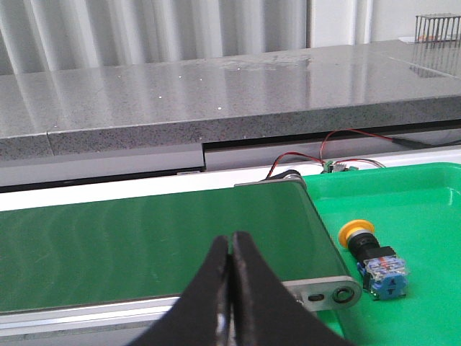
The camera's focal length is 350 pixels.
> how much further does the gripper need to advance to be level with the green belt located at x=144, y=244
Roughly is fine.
It's 17 centimeters.
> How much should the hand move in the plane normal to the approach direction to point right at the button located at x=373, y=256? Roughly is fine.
To center the button located at x=373, y=256 on the tool axis, the gripper moves 13 centimeters right and 12 centimeters down.
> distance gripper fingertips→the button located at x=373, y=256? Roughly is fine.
I estimate 25 centimeters.
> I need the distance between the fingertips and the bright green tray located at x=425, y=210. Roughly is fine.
I'd put it at 38 centimeters.
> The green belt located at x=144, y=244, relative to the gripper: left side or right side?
My answer: left.
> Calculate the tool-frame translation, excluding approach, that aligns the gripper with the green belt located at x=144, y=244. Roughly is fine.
It's 8 centimeters left and 10 centimeters down in the gripper's frame.
